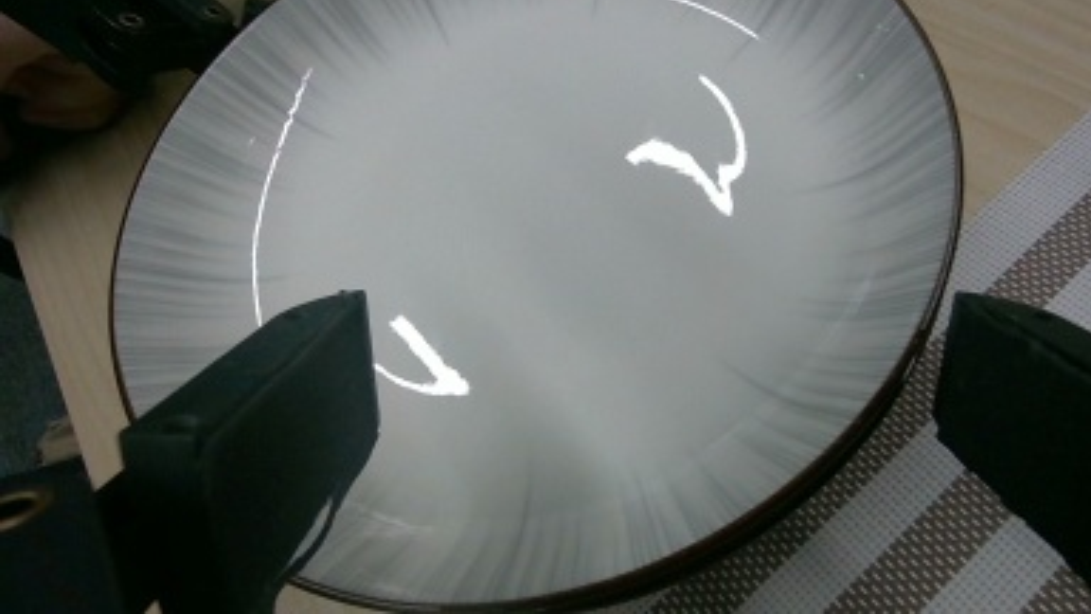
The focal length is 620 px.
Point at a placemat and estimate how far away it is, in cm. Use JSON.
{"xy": [904, 541], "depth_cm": 13.0}
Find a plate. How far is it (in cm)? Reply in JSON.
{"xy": [586, 137], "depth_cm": 18.0}
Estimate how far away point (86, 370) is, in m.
0.19
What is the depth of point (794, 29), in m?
0.16
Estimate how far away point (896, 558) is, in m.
0.13
